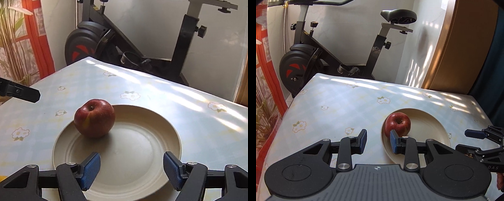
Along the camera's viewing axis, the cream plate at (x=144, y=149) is 27.7 cm out.
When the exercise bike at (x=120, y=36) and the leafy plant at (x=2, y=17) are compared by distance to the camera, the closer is the leafy plant.
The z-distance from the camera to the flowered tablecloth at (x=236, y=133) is 29.2 cm.
